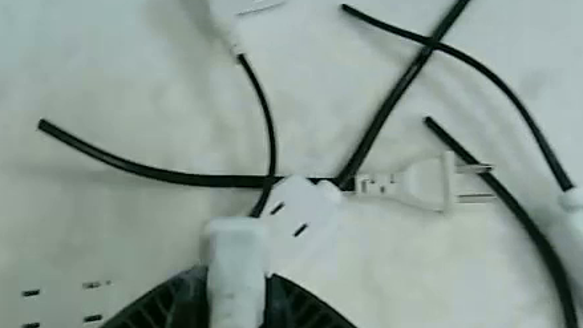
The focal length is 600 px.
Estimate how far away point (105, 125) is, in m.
0.26
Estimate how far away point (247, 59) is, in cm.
26.0
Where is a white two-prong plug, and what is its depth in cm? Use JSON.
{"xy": [425, 183], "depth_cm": 22.9}
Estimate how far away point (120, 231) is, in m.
0.24
